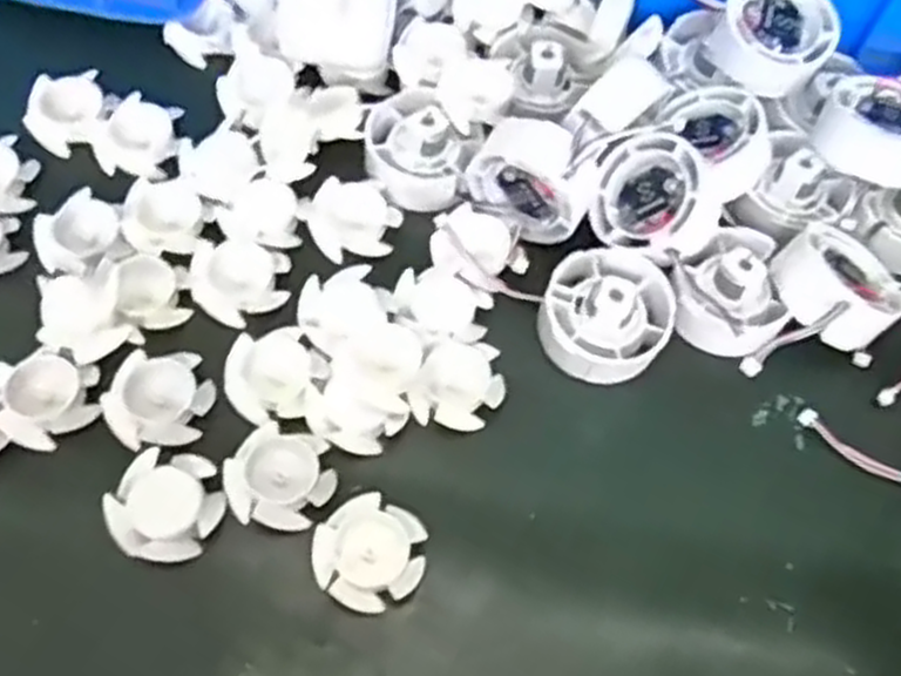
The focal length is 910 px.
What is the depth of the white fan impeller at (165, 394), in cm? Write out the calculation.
Edges: (99, 399), (216, 398)
Actual span ≈ 4.6 cm
Span in pixels = √((216 − 99)² + (399 − 398)²) = 117 px
Depth = focal length × actual span / span in pixels = 910 × 4.6 / 117 = 35.8 cm
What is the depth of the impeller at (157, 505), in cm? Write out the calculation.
Edges: (102, 505), (227, 505)
Actual span ≈ 4.7 cm
Span in pixels = 227 − 102 = 125 px
Depth = focal length × actual span / span in pixels = 910 × 4.7 / 125 = 34.2 cm
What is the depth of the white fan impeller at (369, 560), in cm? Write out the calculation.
Edges: (371, 491), (371, 613)
Actual span ≈ 4.6 cm
Span in pixels = 613 − 491 = 122 px
Depth = focal length × actual span / span in pixels = 910 × 4.6 / 122 = 34.3 cm
